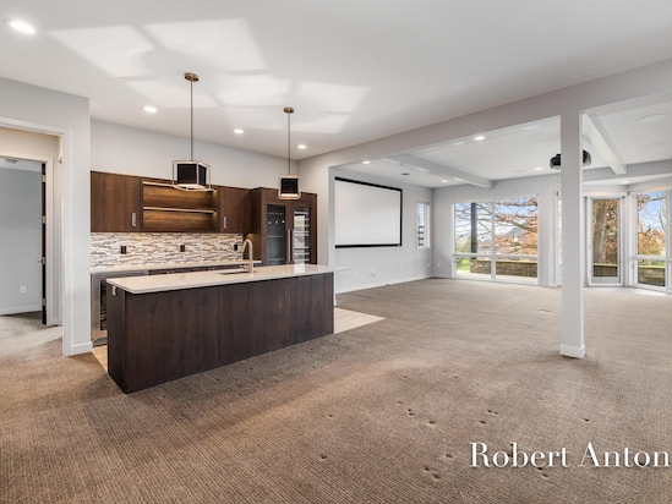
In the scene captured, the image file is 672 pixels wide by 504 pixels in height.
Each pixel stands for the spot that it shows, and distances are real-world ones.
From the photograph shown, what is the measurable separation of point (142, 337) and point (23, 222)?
494cm

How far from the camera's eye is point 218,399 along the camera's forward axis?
2.67m

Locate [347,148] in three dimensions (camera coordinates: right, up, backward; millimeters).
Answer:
(188, 1799, -6037)

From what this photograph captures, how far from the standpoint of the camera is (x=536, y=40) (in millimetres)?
2820

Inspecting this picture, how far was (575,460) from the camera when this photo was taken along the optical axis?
197cm

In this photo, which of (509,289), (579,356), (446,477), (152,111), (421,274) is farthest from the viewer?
(421,274)

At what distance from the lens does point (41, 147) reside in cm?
457

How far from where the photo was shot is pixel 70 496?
5.45 feet

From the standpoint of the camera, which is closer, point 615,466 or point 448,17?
point 615,466

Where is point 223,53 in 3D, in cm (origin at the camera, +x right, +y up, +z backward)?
(-97, 172, -298)

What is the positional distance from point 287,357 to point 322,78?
2863mm

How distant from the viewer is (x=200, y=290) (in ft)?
10.4

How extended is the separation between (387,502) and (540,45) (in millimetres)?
3450

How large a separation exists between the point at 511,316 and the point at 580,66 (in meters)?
3.61

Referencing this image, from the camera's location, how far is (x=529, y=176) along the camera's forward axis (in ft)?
29.6

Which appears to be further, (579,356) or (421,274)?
(421,274)

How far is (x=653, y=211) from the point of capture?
26.6 ft

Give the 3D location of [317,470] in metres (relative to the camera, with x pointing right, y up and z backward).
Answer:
(-0.10, -1.16, -1.87)

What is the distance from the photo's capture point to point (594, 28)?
2.64 m

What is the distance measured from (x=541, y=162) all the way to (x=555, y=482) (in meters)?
6.98

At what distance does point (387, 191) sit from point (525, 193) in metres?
3.59

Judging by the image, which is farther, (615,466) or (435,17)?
(435,17)

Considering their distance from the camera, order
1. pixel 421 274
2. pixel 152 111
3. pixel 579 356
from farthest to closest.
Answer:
1. pixel 421 274
2. pixel 152 111
3. pixel 579 356
